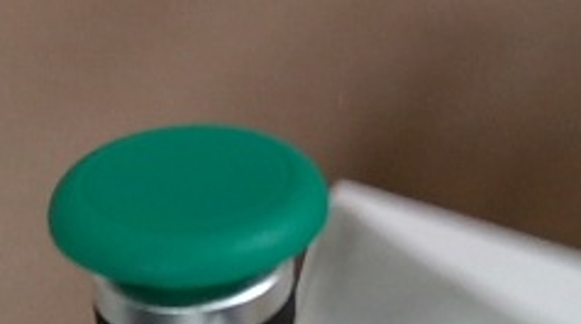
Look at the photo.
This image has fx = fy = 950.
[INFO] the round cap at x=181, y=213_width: 37 mm
